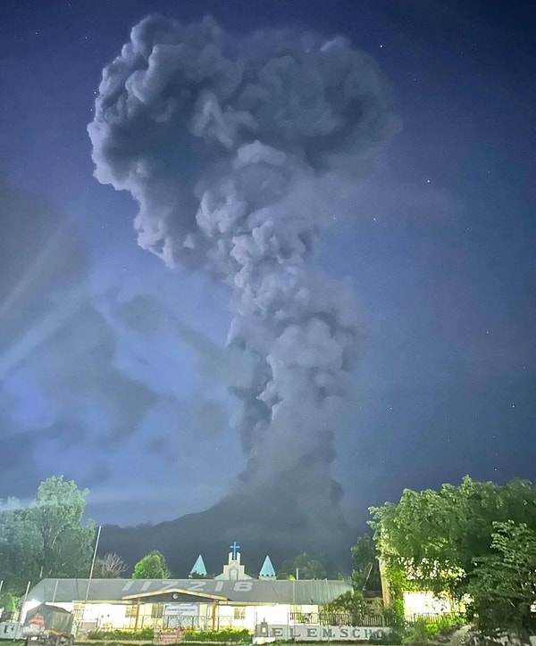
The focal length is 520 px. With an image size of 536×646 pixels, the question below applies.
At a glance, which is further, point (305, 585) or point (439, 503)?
point (305, 585)

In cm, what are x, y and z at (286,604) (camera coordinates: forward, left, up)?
(4497, -157, -2420)

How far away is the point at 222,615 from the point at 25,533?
59.7 ft

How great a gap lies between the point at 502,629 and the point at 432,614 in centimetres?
1223

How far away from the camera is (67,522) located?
4972 cm

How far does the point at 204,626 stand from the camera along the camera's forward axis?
41.7 meters

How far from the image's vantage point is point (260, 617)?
4391 centimetres

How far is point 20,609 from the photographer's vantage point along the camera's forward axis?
44844 millimetres

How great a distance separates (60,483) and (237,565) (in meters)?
33.3

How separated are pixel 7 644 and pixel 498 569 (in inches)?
908

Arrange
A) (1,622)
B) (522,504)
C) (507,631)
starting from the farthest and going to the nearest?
(1,622) > (522,504) > (507,631)

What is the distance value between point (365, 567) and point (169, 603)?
1170 inches

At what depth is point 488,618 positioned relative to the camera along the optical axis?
71.2ft

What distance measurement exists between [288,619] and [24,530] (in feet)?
79.9

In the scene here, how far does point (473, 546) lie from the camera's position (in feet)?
82.3

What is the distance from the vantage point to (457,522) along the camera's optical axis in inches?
1038

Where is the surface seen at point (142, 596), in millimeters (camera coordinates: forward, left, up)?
(42969, 10296, -22460)

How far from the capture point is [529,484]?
94.7 ft

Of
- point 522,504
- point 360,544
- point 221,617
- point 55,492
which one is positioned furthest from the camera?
point 360,544

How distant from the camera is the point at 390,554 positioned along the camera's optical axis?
3192 cm

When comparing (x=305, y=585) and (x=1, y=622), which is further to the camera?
(x=305, y=585)

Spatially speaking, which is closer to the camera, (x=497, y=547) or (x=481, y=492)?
(x=497, y=547)

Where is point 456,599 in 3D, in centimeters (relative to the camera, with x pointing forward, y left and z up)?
(2639, -952, -1393)
